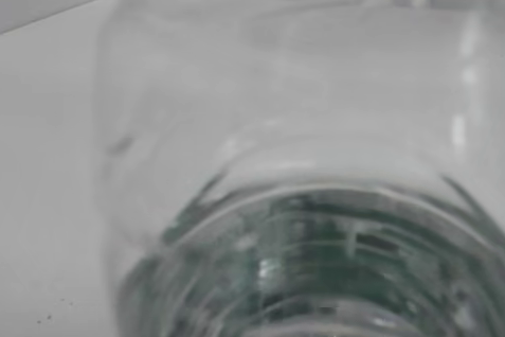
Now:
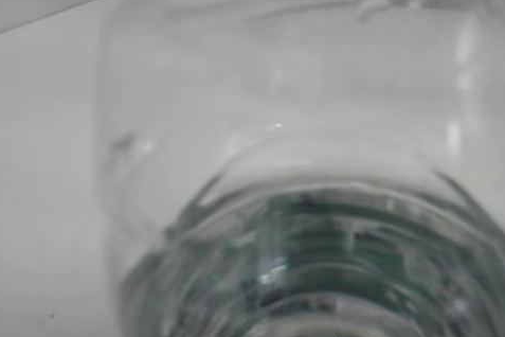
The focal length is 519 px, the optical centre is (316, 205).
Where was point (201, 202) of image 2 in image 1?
[201, 203]
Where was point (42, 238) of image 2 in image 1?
[41, 239]
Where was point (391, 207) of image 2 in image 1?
[393, 209]
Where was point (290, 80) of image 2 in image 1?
[292, 82]
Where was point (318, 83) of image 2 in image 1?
[319, 85]
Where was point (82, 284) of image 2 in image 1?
[80, 285]
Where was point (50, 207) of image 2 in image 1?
[49, 207]
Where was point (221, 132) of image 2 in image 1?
[222, 134]
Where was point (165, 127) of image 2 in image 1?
[166, 128]
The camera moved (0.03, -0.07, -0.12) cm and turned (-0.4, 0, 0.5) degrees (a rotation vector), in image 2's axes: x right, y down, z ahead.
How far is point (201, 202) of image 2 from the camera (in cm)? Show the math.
In image 1: (201, 203)
Lens distortion: small
Corrected for the turn = (201, 203) rotated by (0.4, 0, -0.5) degrees = (201, 200)
Parallax in y = 200 − 202 = -2 px, too small to triangulate
Depth ≈ 26.2 cm
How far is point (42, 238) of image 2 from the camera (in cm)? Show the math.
In image 1: (41, 239)
Lens distortion: small
Corrected for the turn = (41, 239) rotated by (0.4, 0, -0.5) degrees = (41, 238)
Parallax in x = 41 − 42 = -1 px, too small to triangulate
Depth ≈ 23.4 cm
